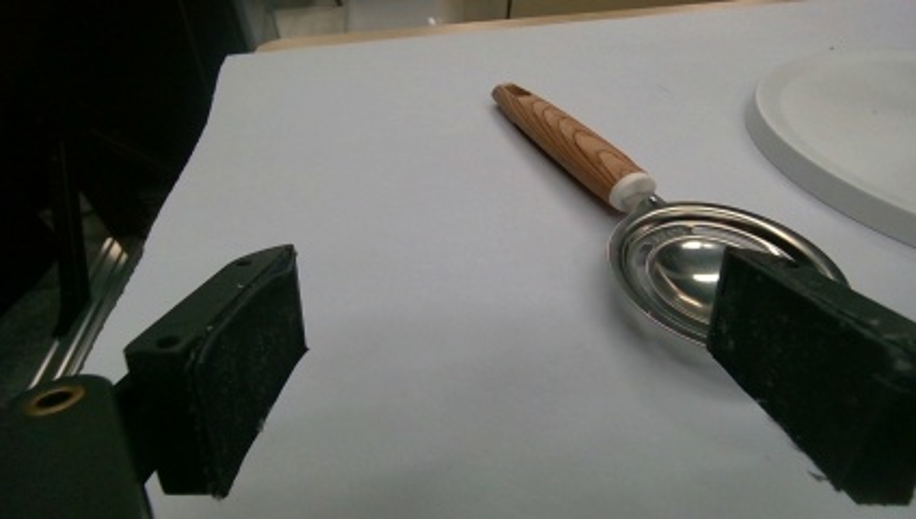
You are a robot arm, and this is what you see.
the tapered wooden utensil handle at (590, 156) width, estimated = 0.018 meters.
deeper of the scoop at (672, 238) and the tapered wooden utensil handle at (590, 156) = The tapered wooden utensil handle.
